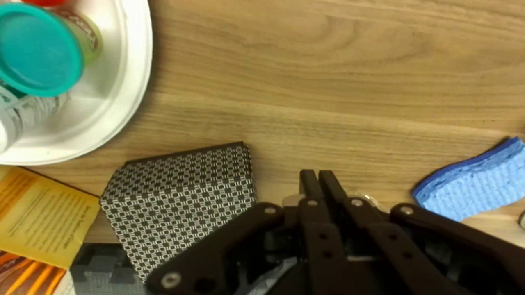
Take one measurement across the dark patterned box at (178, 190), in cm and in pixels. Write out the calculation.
True span ≈ 12.4 cm
Opposite edges: (116, 234), (245, 145)
Apparent span = √((245 − 116)² + (234 − 145)²) = 157 px
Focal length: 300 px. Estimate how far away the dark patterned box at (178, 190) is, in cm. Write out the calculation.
Distance = focal length × true span ÷ apparent span = 300 × 12.4 ÷ 157 = 23.7 cm
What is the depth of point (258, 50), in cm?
23.8
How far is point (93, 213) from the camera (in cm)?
26.7
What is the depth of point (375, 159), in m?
0.304
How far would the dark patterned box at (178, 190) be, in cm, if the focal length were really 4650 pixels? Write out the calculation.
Distance = focal length × true span ÷ apparent span = 4650 × 12.4 ÷ 157 = 367.3 cm
